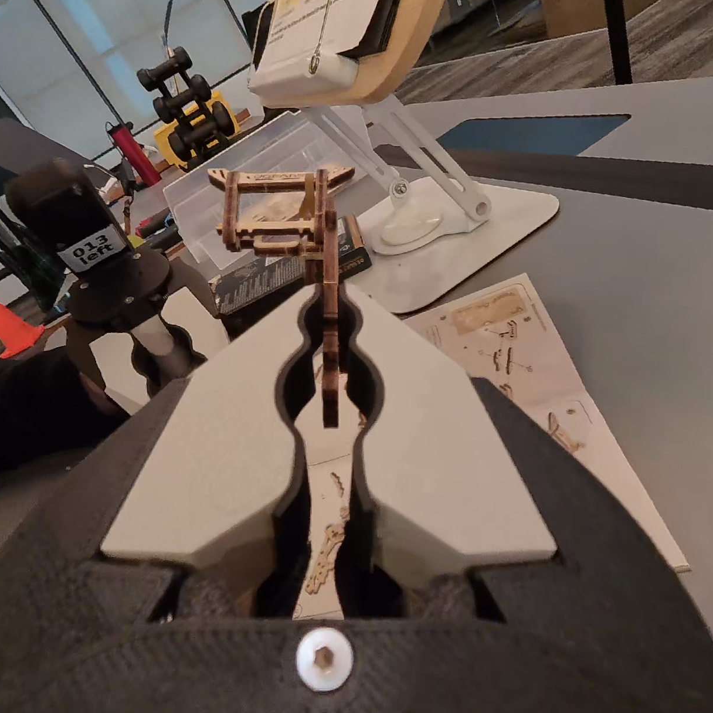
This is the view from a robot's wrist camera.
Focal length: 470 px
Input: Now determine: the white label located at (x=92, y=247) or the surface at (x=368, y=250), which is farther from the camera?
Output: The surface at (x=368, y=250)
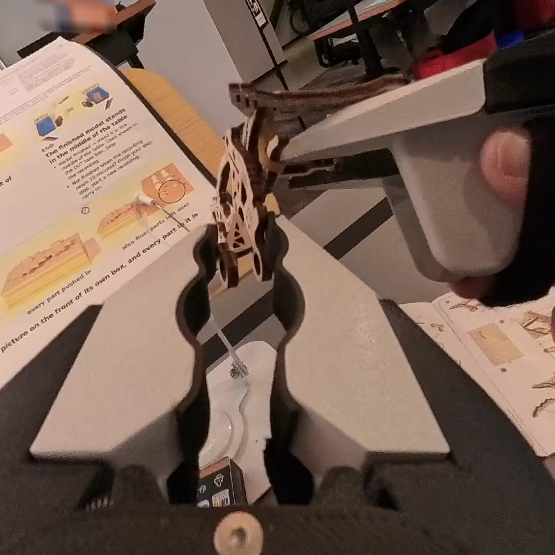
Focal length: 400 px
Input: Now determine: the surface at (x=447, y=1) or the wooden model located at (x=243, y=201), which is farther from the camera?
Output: The surface at (x=447, y=1)
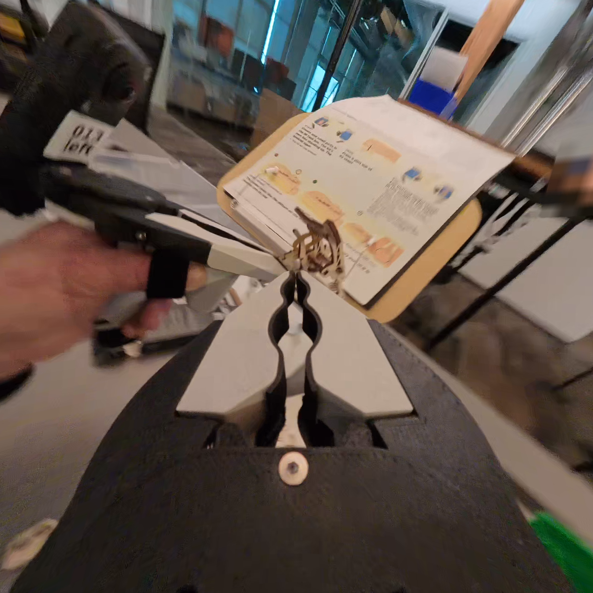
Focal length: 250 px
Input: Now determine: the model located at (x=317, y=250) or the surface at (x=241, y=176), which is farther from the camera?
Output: The surface at (x=241, y=176)
